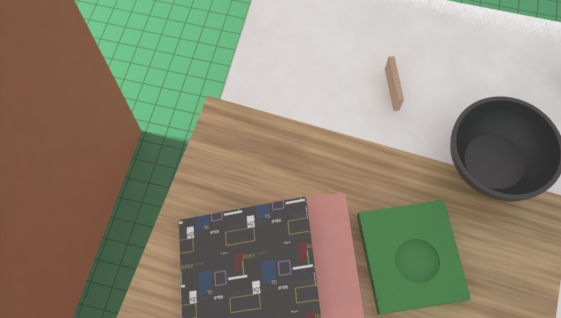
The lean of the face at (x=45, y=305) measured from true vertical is 0 deg.
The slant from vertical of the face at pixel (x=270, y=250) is 74 deg.
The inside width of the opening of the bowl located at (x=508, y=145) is 0.094 m.
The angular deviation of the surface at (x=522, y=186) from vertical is 40 deg.
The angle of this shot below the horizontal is 67 deg.
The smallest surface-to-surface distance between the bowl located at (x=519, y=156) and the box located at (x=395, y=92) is 0.055 m.
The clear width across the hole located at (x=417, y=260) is 0.040 m.
